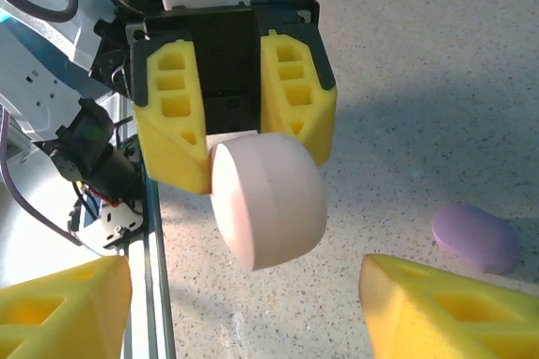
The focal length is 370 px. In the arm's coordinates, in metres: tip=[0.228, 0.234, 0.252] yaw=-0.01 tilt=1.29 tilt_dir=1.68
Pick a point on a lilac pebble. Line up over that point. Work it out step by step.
Lilac pebble: pixel (468, 232)
Going straight down, the gripper lands at: (254, 283)
Gap right in the picture ≈ 0.092 m
Gap up in the picture ≈ 0.106 m
Picture right, in the arm's axes = (cos(yaw), sin(yaw)) = (cos(-0.01), sin(-0.01)) = (1.000, -0.010)
Picture up, in the arm's axes = (-sin(yaw), cos(yaw)) = (0.010, 1.000)
Move = gap right × picture right + gap up × picture up = 0.092 × (1.000, -0.010) + 0.106 × (0.010, 1.000) = (0.093, 0.105) m
Target = tip + move = (0.228, 0.234) + (0.093, 0.105) = (0.321, 0.339) m
Length of the move = √(0.093² + 0.105²) = 0.140 m
Lined up to begin with (within 0.02 m)? 0.140 ≥ 0.02, so no
